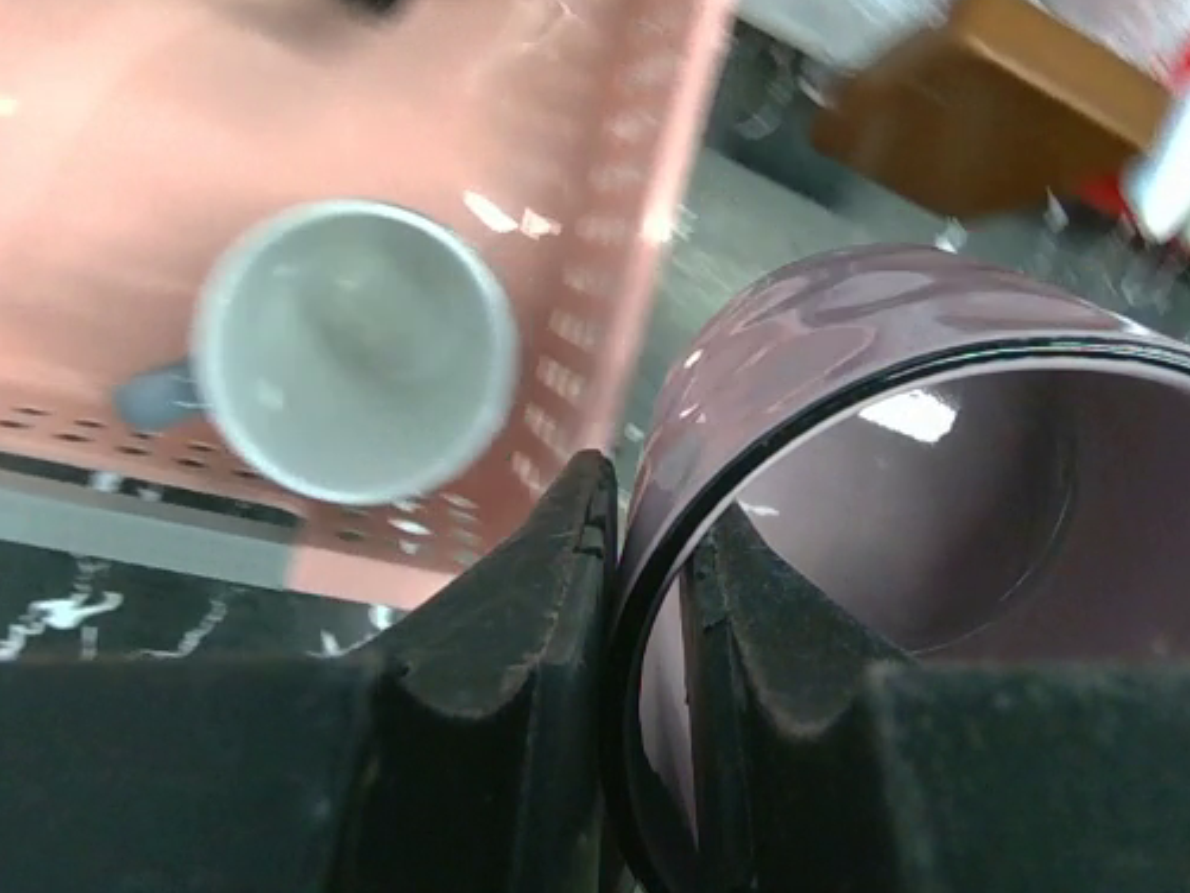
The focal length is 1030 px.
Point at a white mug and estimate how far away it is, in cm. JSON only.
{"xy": [357, 336], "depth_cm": 26.4}
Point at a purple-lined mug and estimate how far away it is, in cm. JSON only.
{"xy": [1041, 488], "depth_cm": 16.8}
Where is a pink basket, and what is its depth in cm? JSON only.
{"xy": [20, 86], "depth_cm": 28.1}
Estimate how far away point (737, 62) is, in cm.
33.4
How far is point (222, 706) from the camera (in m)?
0.032
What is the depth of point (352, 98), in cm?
30.4
